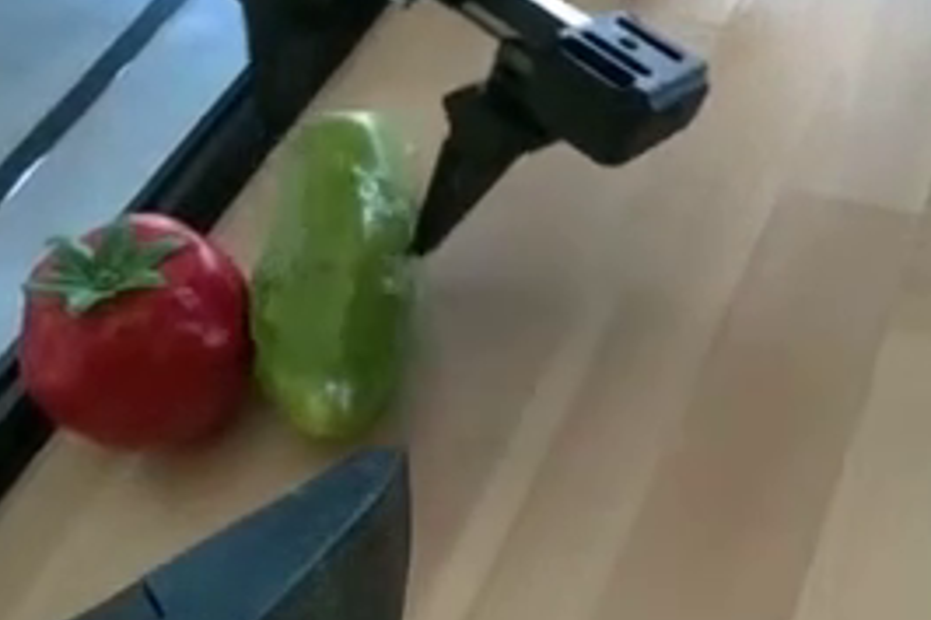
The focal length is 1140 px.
Question: If things can only be pushed rightward in the camera's view, which of the green pod at (334,278) or the red tomato at (131,327) should be pushed to widen the gap between them?
Answer: the green pod

Question: A point one quarter of the way from the red tomato at (131,327) toward the green pod at (334,278) lies on which side of the red tomato at (131,327), right or left?
Answer: right

